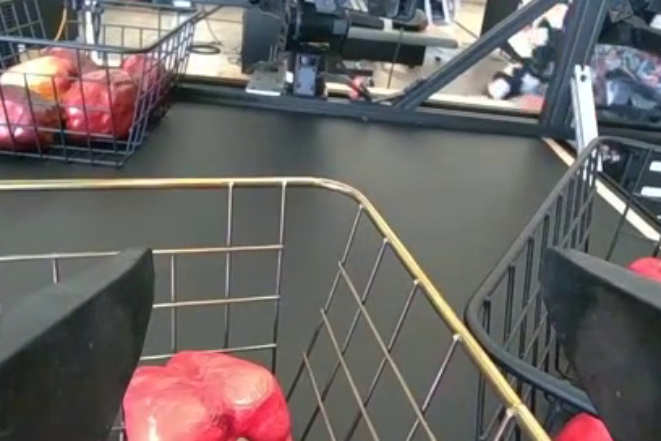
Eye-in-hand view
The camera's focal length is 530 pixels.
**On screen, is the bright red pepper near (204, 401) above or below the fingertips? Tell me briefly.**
The bright red pepper near (204, 401) appears below the fingertips in the photo.

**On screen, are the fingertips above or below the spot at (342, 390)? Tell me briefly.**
In the picture, the fingertips are above the spot at (342, 390).

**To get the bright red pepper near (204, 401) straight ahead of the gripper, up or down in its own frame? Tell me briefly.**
The gripper should go down.

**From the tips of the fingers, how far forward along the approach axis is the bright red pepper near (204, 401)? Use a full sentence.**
The fingertips would draw level with the bright red pepper near (204, 401) after a forward move of 0.06 meters.

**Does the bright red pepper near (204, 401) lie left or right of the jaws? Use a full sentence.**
Horizontally, the bright red pepper near (204, 401) is offset from the gripper to the left.

